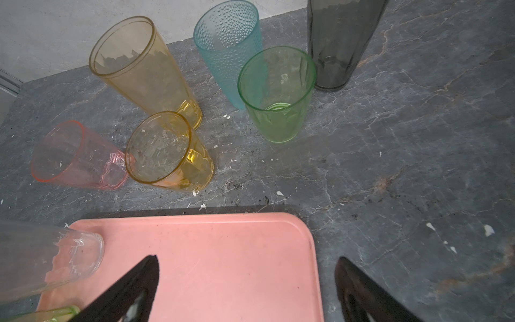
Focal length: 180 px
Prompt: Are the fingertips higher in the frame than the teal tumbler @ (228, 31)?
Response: No.

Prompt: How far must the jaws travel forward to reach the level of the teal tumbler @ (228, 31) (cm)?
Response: 22.8cm in the pointing direction.

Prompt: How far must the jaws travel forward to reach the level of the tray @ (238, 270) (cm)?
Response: 7.8cm in the pointing direction.

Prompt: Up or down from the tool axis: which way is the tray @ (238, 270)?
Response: Shift down.

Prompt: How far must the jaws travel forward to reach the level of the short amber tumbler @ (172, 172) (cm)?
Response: 9.8cm in the pointing direction.

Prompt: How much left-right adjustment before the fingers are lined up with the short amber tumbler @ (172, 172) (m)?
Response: Best guess: 0.072m to the left.

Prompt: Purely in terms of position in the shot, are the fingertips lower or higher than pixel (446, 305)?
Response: In the shot, the fingertips appear higher than pixel (446, 305).

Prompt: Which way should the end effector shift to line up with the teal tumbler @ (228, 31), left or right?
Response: left

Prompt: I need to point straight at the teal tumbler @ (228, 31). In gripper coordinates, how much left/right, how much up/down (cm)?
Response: It's 2.1cm to the left and 12.4cm up.

